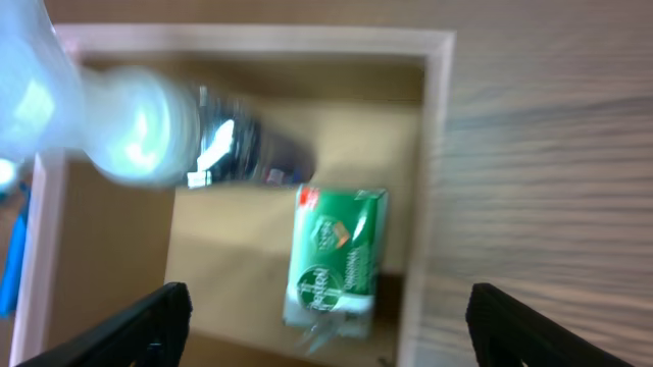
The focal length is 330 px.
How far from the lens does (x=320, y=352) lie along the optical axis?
23.0 cm

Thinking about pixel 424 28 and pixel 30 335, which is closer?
pixel 30 335

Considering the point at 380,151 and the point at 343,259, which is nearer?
the point at 343,259

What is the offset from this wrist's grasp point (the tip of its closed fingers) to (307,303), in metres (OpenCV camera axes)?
(-0.010, 0.039, 0.107)

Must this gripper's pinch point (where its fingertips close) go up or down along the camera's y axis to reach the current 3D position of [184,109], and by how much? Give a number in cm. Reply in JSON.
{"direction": "up", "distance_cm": 6.2}

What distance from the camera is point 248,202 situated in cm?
24.6

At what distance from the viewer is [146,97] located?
11.6 cm

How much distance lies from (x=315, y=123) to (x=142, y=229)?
144mm

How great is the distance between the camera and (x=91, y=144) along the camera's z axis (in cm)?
11.0

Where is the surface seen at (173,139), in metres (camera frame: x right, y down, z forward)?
(-0.055, -0.016, 0.122)

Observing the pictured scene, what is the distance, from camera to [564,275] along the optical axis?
7.78 inches

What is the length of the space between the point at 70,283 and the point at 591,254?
30.0cm

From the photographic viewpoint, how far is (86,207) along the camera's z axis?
0.187 m

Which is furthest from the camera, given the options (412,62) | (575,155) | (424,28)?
(424,28)

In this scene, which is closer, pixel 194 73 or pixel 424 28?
pixel 194 73

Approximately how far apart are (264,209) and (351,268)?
81mm

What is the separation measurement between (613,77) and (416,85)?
0.418 feet

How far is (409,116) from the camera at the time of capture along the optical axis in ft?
0.726

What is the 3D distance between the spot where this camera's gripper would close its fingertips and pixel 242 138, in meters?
0.078

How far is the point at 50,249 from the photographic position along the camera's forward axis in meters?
0.170

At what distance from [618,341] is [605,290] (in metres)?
0.029

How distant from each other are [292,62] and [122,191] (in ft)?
0.461

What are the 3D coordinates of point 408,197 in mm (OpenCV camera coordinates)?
(57, 10, 220)

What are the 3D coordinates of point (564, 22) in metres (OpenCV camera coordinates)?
(0.149, -0.098, 0.202)

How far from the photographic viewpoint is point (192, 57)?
0.550ft

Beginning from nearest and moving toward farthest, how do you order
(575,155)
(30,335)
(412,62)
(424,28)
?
(412,62) < (30,335) < (575,155) < (424,28)

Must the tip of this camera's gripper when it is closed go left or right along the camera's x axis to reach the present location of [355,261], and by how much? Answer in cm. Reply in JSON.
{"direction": "right", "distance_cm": 1.9}
